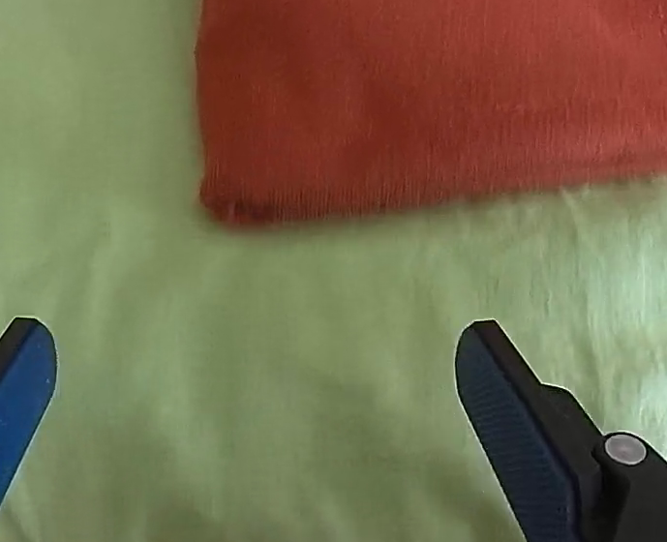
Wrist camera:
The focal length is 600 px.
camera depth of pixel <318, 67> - 192 millimetres
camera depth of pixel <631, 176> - 218 millimetres
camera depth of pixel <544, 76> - 202 millimetres
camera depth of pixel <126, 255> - 188 millimetres
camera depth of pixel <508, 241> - 201 millimetres
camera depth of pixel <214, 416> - 171 millimetres
